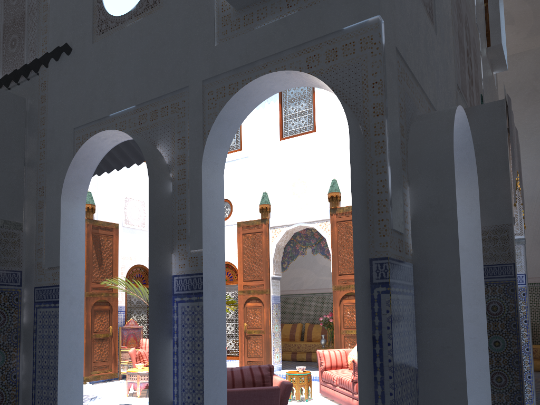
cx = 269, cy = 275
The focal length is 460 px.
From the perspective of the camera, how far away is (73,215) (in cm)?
247

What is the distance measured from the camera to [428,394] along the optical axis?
181 cm

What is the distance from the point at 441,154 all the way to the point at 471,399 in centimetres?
125

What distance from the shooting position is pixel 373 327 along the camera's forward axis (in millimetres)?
1632

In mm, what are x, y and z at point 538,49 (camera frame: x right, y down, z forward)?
(4396, -3707, 7572)

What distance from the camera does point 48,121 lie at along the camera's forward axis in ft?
9.08

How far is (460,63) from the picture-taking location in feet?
10.8

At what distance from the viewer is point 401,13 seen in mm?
1949

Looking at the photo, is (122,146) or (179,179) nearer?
(179,179)

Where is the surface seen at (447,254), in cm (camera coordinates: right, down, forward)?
(70, -8, 180)

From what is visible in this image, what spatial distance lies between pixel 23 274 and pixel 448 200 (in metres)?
2.46

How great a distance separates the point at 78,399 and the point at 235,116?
5.41ft

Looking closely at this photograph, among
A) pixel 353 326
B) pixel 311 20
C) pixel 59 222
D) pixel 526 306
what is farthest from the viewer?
pixel 353 326

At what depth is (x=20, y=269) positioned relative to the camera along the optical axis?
2.82 metres

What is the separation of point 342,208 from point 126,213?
3.68 metres

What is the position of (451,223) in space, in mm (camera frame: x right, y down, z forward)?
(709, -202, 1803)

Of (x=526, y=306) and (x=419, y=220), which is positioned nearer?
(x=419, y=220)

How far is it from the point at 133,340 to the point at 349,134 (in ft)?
22.3

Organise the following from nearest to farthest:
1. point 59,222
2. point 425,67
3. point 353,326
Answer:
point 425,67
point 59,222
point 353,326

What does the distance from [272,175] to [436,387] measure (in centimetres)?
602

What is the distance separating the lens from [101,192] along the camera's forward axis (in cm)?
745

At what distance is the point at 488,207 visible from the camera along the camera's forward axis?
3.08 metres

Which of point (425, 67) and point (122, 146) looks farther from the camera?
point (122, 146)
